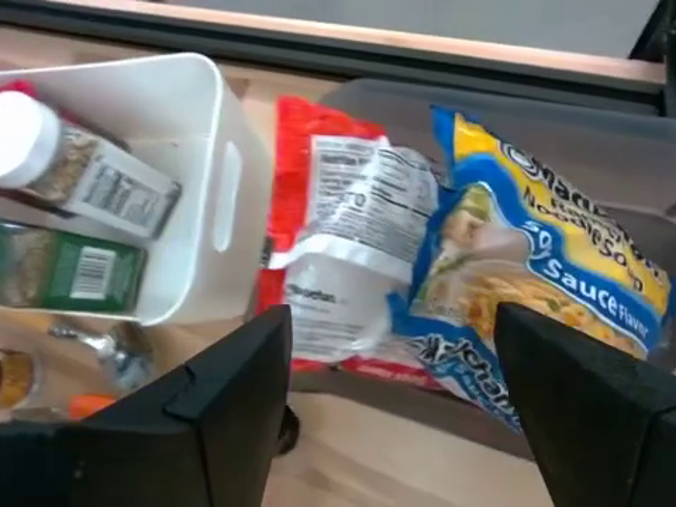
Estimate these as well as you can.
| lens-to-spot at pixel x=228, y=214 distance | 24.1 cm |
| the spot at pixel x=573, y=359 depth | 7.9 cm |
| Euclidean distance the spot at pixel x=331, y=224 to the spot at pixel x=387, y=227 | 2.3 cm |
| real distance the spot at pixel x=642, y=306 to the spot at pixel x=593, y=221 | 3.9 cm |
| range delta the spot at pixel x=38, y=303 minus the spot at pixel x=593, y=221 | 6.2 cm |
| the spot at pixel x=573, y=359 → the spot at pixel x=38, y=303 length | 25.5 cm |
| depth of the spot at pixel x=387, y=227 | 18.7 cm |
